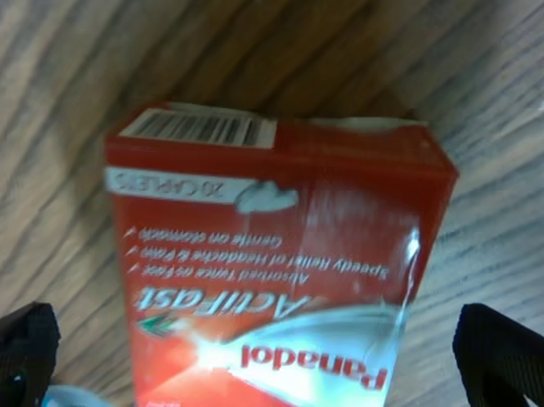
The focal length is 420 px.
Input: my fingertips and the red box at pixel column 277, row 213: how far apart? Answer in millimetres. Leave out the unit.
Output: 29
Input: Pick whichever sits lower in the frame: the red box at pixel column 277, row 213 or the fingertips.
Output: the fingertips
